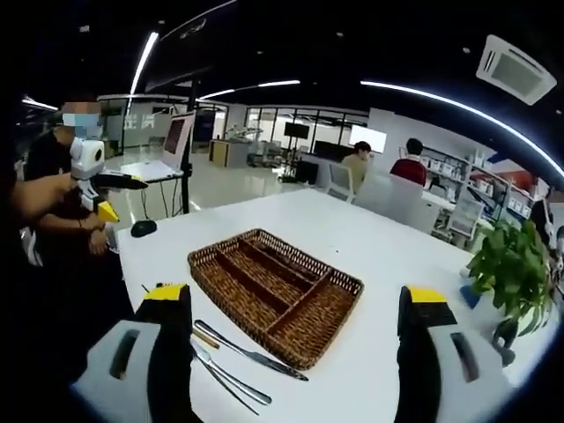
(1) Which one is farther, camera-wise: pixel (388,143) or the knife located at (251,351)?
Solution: pixel (388,143)
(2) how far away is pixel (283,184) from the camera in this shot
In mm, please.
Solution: around 4034mm
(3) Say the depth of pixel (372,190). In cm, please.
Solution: around 119.0cm
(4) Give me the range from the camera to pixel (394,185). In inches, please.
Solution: around 43.2in
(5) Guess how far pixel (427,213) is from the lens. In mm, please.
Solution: around 2146mm
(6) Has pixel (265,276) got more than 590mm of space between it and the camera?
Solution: no
